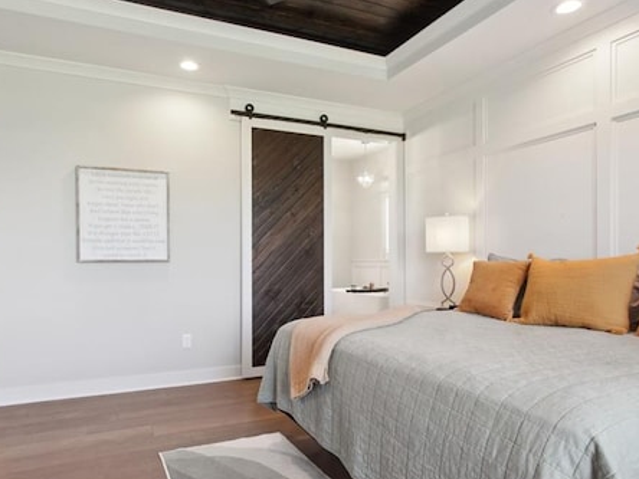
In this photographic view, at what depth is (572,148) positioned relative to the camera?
306 cm

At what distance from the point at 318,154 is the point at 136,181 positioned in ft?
5.75

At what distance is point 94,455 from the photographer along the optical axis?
2.19 m

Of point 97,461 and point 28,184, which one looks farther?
point 28,184

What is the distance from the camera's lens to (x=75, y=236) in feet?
10.4

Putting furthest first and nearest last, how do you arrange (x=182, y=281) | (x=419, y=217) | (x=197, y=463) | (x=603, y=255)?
(x=419, y=217) > (x=182, y=281) > (x=603, y=255) > (x=197, y=463)

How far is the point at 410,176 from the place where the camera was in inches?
178

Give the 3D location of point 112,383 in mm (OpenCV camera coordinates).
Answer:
(-1636, 1138, 3264)

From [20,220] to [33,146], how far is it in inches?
22.2

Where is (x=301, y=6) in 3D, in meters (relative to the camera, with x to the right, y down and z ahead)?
(-0.14, -1.60, 3.05)

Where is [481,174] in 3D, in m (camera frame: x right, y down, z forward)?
(1.31, -0.52, 3.71)

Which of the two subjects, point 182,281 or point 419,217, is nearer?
point 182,281

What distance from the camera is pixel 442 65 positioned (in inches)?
138

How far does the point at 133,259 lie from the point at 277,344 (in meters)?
1.59

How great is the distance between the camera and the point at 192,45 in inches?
118

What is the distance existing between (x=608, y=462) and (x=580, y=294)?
63.5 inches

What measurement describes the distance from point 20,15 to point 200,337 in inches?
102

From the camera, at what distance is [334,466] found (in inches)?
86.1

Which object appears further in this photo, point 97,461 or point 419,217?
point 419,217

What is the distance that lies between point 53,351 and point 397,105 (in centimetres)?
373

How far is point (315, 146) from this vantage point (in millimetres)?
4278

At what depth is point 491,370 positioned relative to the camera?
1.41 metres

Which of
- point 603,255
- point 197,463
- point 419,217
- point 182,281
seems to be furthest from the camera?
point 419,217
